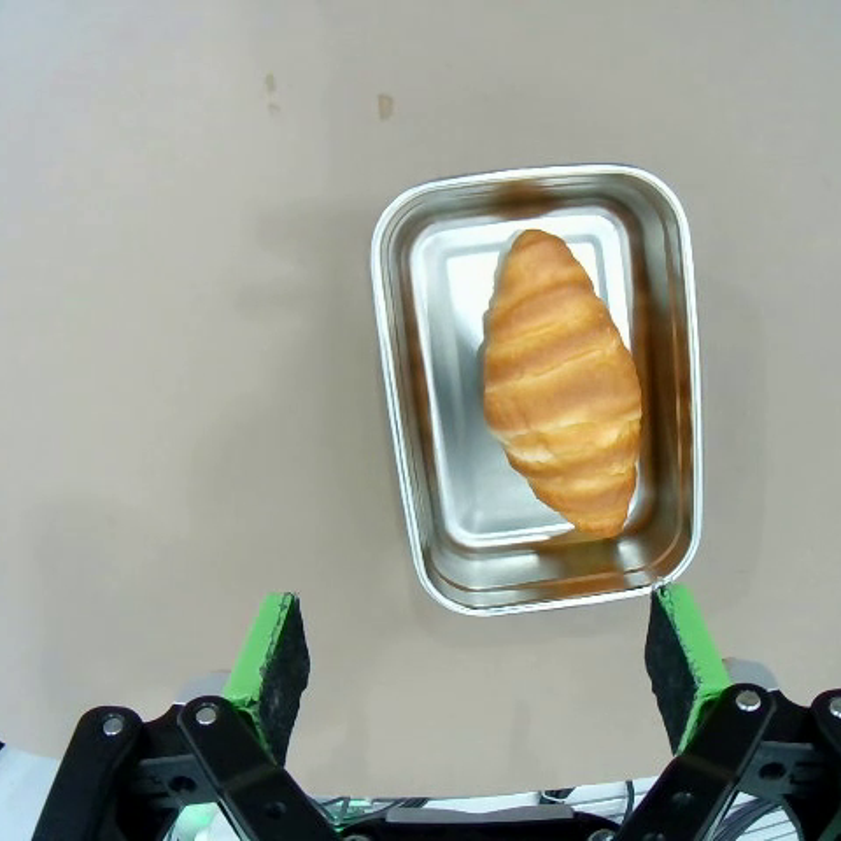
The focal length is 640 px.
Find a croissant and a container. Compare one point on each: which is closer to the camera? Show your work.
Croissant: at (563, 395), depth ~ 25.8 cm
Container: at (493, 551), depth ~ 32.5 cm
Comparison: 25.8 < 32.5
Closer to the camera: croissant
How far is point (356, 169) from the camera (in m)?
0.279
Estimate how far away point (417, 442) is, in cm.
29.2
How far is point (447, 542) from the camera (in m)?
0.317
